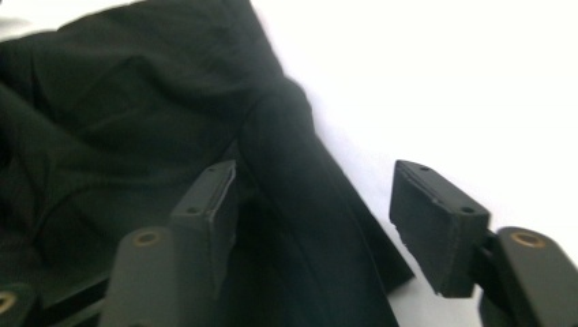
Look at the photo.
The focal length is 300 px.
What's the z-distance of the spot at pixel 567,220 from the camera? A rough figure will do. 13 centimeters
I wonder if the spot at pixel 461,72 is further away from the camera than the spot at pixel 510,150. yep
Guess how far the spot at pixel 424,254 is from the lens. A rough figure will do. 8 centimeters
